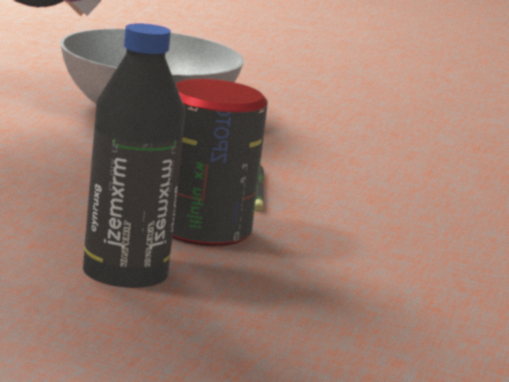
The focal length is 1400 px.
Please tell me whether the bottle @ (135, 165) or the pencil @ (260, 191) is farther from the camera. the pencil
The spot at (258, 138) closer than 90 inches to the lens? yes
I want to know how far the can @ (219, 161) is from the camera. 39.8 inches
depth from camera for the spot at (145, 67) 35.9 inches
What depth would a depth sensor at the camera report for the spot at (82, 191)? 44.1 inches
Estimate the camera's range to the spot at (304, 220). 43.9 inches
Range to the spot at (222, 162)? 39.9 inches
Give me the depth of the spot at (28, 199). 42.8 inches
